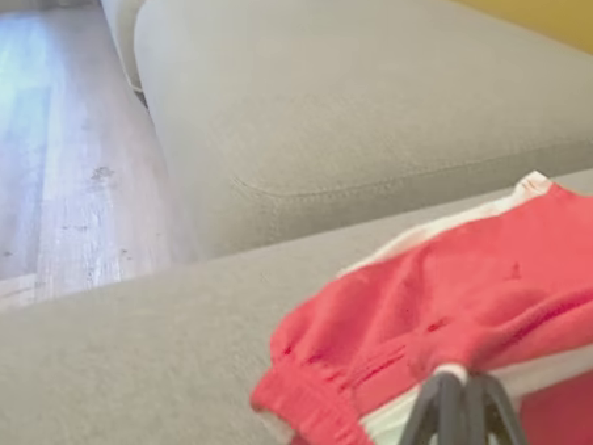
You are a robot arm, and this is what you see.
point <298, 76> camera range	31.5 in
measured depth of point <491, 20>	40.6 in
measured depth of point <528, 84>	28.3 in
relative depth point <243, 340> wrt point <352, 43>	-22.5 in
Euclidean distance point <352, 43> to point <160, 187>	28.1 in
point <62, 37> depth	115.1 in
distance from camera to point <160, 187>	59.0 in
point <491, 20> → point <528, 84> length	13.9 in
